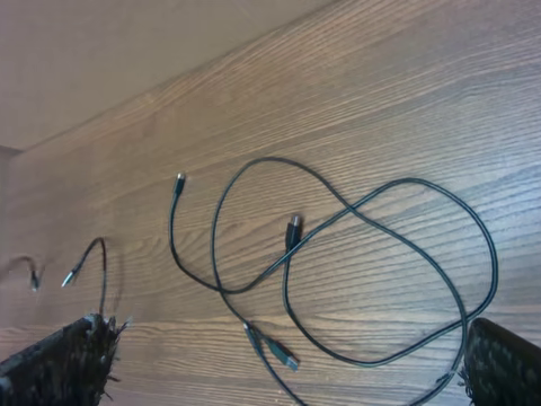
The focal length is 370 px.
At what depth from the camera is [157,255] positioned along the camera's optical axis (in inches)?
22.22

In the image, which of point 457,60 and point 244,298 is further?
point 244,298

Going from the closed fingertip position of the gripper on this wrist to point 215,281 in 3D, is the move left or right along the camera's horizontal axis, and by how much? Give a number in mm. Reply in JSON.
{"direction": "left", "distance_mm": 78}

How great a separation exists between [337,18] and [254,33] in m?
0.122

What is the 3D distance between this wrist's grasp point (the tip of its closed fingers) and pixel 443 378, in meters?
0.309

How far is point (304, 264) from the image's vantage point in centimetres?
42.4

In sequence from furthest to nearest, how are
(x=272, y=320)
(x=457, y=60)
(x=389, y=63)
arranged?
(x=272, y=320) > (x=389, y=63) > (x=457, y=60)

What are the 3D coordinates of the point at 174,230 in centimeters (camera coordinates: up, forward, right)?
(-4.1, 55.2, -14.2)

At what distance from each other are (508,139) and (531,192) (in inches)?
2.09

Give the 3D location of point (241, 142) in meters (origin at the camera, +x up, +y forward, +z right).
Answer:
(0.082, 0.503, -0.038)

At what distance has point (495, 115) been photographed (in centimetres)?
33.4

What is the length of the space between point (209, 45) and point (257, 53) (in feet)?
0.243

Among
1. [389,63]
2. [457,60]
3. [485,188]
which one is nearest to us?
[485,188]

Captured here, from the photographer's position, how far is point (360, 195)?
398 mm

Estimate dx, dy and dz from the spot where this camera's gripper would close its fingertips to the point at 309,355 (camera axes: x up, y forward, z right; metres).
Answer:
(-0.136, 0.312, 0.038)

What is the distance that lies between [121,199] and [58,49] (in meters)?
0.239

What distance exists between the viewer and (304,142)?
0.447 metres

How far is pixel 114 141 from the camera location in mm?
668

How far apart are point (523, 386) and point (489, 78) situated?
353 millimetres

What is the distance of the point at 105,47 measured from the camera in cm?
52.8

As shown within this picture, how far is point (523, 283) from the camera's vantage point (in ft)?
0.997

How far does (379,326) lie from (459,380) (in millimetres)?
84

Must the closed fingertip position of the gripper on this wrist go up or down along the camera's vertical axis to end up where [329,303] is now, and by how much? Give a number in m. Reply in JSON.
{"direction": "down", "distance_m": 0.077}

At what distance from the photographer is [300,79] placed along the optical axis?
1.524 feet

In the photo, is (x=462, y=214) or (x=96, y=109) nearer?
(x=462, y=214)

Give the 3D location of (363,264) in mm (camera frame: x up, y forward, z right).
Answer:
(-66, 386, 100)

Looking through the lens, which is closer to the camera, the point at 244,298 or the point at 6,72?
the point at 244,298
